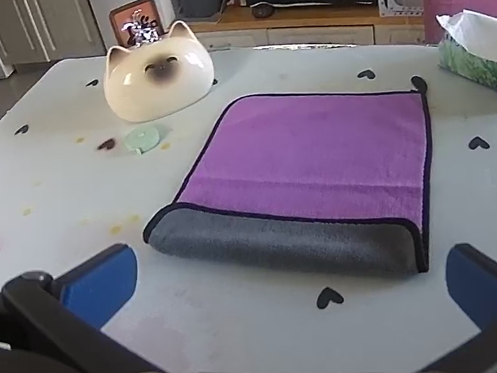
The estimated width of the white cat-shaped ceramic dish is one hundred twelve millimetres.
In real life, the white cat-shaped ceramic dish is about one hundred seventy-five millimetres long.
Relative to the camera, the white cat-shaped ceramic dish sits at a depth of six hundred seventy-seven millimetres.
